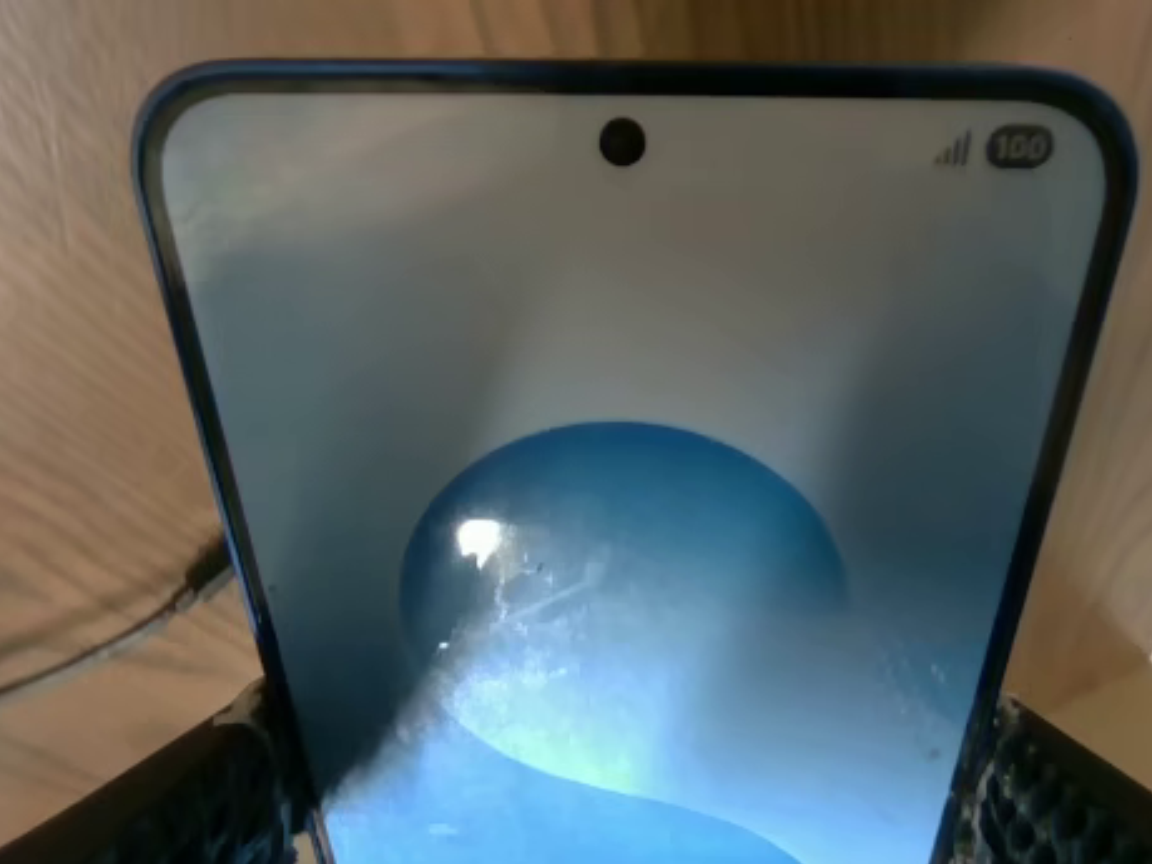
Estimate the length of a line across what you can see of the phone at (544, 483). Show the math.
Physical span ≈ 8.0 cm
Opposite edges: (214, 483), (1055, 483)
Span in pixels = 1055 - 214 = 841 px
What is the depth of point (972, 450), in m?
0.075
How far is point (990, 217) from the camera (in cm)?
6.6
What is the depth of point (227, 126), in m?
0.065
